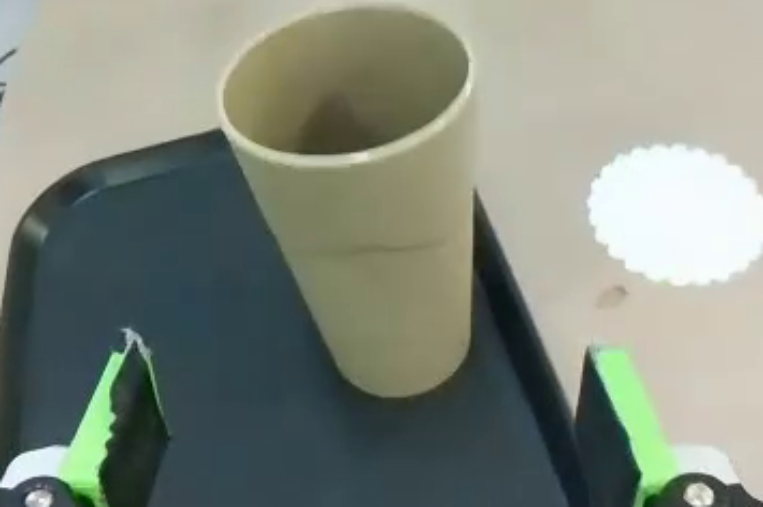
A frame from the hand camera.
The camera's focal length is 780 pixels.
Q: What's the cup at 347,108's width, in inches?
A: about 2.8 in
